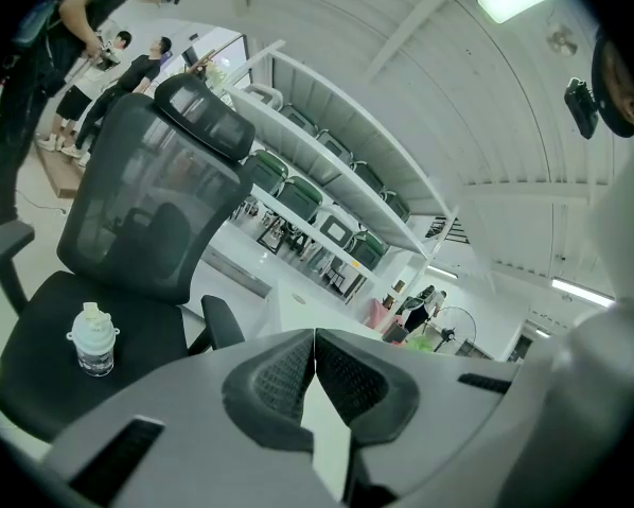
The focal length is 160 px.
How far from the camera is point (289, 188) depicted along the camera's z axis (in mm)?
1023

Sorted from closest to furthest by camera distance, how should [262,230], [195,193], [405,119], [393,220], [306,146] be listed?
[195,193] → [306,146] → [393,220] → [405,119] → [262,230]

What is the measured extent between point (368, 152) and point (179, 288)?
1.63 m

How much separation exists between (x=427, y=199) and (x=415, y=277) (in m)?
0.73

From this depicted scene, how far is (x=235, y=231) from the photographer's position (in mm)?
1414

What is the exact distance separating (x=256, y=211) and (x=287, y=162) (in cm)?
299.4

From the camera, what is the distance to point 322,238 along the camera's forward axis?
3.387ft

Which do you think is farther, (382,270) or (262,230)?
(262,230)

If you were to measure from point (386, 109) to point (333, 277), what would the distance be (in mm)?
3955

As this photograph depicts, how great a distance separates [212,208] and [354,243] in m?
1.00

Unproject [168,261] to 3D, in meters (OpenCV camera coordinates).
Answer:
(-0.495, 0.028, 0.421)

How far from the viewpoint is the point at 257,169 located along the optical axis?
96.1cm

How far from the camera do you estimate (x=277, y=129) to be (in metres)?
0.93

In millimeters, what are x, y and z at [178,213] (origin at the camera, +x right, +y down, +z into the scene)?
(-446, -128, 414)

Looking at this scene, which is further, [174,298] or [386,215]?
[386,215]

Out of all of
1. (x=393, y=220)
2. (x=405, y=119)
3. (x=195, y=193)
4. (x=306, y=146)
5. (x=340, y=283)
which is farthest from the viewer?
(x=340, y=283)

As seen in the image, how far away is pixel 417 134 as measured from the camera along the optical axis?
1.63m

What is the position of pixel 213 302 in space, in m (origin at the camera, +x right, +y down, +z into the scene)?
(-0.311, 0.149, 0.426)

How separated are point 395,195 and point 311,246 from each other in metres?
3.98

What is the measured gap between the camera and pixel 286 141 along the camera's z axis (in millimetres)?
1030

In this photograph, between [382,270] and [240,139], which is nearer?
[240,139]

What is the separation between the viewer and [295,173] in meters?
1.47

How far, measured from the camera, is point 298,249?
4913 millimetres
